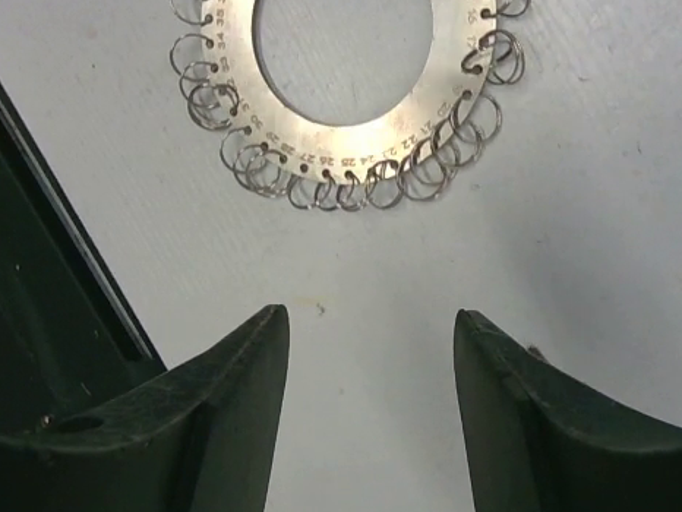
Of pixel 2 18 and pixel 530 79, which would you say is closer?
pixel 530 79

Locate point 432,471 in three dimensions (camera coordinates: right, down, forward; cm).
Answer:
(4.9, 11.5, 30.5)

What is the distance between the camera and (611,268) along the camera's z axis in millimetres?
249

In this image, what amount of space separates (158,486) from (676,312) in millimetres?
247

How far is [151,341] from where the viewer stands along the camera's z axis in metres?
0.35

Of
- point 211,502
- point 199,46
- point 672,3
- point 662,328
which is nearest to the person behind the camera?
point 211,502

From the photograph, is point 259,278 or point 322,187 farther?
point 259,278

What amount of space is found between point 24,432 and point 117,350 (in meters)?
0.10

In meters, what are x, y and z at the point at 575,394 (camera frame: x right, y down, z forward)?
(0.036, 0.021, 0.085)

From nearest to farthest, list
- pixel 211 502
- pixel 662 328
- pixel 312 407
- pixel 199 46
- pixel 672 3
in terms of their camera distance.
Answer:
pixel 211 502 < pixel 672 3 < pixel 662 328 < pixel 199 46 < pixel 312 407

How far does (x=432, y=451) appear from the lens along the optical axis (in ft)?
0.99

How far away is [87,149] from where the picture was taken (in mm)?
324

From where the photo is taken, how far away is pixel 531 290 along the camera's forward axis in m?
0.26

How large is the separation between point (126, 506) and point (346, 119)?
0.770ft

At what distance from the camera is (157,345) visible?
34.3 centimetres

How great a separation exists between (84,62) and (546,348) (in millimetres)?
278

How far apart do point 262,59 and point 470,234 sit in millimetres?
130

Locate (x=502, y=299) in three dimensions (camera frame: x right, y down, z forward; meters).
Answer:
(0.077, 0.020, 0.269)

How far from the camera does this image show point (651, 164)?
23.3 centimetres

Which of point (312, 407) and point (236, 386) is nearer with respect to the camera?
point (236, 386)

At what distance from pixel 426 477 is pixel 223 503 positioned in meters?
0.24

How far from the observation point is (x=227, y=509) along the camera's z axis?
91 mm

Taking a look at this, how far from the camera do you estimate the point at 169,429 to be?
7.1 centimetres
